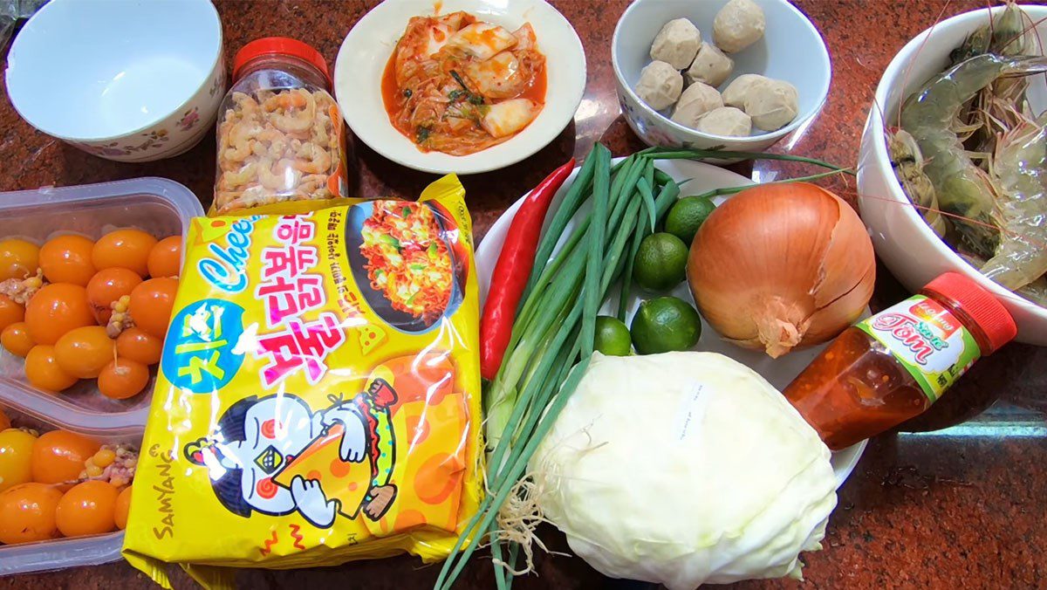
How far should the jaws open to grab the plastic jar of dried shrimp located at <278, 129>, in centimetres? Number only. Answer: 8
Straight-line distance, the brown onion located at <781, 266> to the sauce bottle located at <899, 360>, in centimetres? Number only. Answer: 8
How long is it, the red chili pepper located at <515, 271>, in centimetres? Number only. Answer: 14
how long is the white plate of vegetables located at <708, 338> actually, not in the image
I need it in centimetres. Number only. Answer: 26
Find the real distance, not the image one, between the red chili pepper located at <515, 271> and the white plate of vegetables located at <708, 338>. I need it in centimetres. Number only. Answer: 13
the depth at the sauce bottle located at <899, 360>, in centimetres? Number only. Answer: 43
